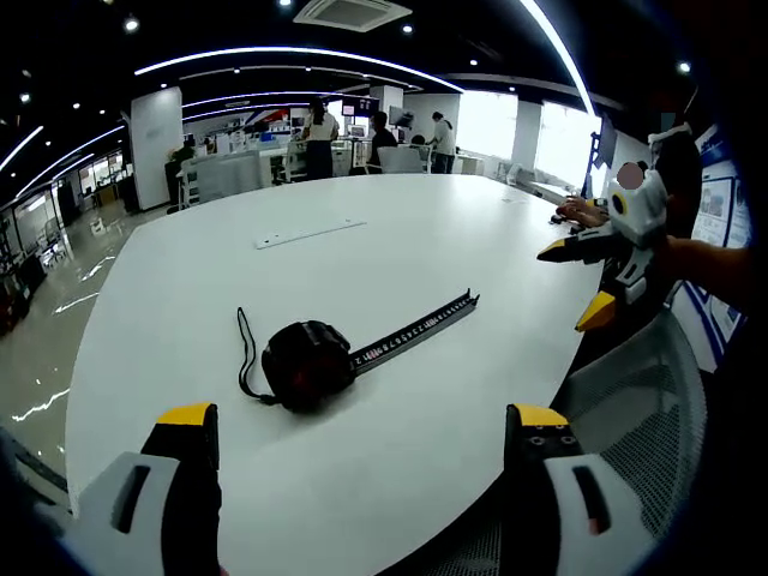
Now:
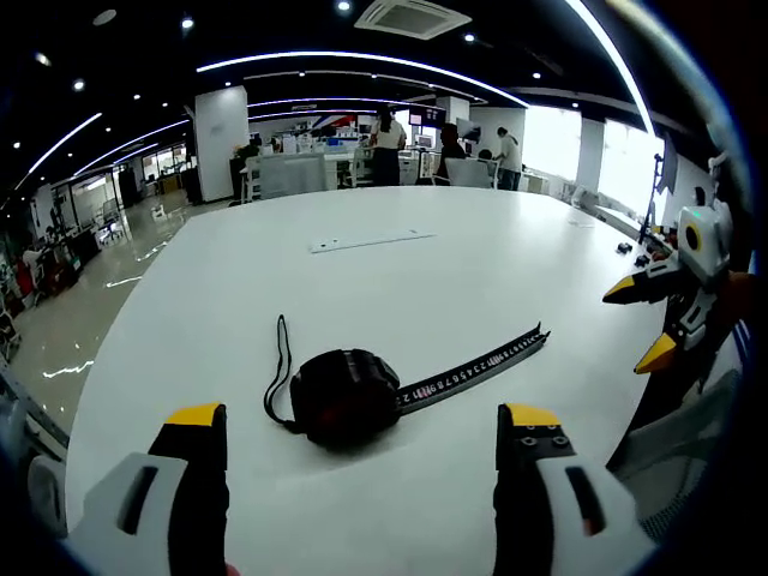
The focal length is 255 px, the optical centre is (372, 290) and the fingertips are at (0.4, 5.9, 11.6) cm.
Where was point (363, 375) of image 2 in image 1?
[320, 339]
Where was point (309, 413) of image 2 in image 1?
[282, 380]
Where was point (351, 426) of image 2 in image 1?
[316, 387]
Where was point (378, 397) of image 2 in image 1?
[335, 357]
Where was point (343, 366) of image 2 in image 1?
[304, 334]
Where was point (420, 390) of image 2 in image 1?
[369, 353]
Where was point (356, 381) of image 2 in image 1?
[316, 344]
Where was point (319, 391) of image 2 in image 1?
[289, 358]
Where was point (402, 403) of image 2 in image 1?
[355, 365]
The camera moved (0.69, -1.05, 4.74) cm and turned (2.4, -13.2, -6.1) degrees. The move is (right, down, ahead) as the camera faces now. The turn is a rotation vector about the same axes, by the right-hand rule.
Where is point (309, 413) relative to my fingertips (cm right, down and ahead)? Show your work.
Match in image 1: (282, 380)
Lens distortion: too large to triangulate
Depth ≈ 16.8 cm
Right of the camera ≈ -4.7 cm
Down from the camera ≈ 9.0 cm
From the fingertips = (right, down, depth) - fingertips = (-4.7, 9.0, 16.8) - (0.4, 5.9, 11.6) = (-5.1, 3.1, 5.2) cm
If I closed now, would that point be between the fingertips? no
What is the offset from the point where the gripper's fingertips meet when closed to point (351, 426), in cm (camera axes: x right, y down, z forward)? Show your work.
Match in image 1: (316, 387)
Lens distortion: too large to triangulate
Depth ≈ 18.5 cm
Right of the camera ≈ -1.7 cm
Down from the camera ≈ 11.0 cm
From the fingertips = (right, down, depth) - fingertips = (-1.7, 11.0, 18.5) - (0.4, 5.9, 11.6) = (-2.1, 5.1, 6.9) cm
If I closed now, would that point be between the fingertips? no
